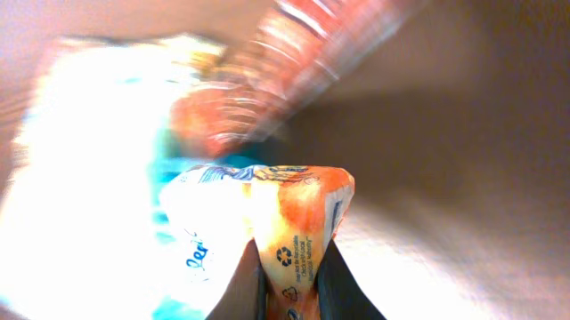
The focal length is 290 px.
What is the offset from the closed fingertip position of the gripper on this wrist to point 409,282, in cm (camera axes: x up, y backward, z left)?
(-3.0, -5.5, -6.6)

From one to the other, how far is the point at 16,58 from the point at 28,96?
0.211 feet

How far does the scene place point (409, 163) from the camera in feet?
0.514

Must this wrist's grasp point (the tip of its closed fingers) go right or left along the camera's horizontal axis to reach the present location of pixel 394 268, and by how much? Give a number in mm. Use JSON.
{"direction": "right", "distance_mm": 60}

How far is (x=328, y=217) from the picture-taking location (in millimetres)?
76

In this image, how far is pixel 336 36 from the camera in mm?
182

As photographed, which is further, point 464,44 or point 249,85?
point 249,85

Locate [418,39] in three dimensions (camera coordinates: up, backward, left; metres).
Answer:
(0.068, -0.162, -0.077)

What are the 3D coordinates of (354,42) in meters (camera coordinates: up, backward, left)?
(0.072, -0.177, -0.045)

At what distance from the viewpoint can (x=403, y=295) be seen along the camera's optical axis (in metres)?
0.150

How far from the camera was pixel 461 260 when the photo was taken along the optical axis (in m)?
0.142

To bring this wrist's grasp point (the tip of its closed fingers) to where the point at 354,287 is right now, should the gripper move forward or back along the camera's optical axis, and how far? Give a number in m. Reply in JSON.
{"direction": "back", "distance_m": 0.033}

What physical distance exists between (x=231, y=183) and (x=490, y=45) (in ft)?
0.492

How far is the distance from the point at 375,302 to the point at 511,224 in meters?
0.077

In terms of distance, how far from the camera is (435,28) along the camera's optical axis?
15.9 cm

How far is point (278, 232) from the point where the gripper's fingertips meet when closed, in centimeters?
2.6

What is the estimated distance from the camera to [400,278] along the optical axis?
0.152m

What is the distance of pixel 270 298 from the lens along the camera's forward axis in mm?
62

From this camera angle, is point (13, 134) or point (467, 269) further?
point (13, 134)

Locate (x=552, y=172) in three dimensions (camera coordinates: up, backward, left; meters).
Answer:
(-0.006, -0.132, -0.124)

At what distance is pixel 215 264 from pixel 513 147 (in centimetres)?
15.0

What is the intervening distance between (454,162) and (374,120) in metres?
0.047

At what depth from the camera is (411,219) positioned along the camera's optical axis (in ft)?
0.503

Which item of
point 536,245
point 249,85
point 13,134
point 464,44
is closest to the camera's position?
point 536,245

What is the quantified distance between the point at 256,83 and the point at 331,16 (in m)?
0.066

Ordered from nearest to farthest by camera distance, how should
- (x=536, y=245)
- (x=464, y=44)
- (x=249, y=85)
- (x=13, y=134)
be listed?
(x=536, y=245), (x=464, y=44), (x=249, y=85), (x=13, y=134)

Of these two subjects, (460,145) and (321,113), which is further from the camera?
(321,113)
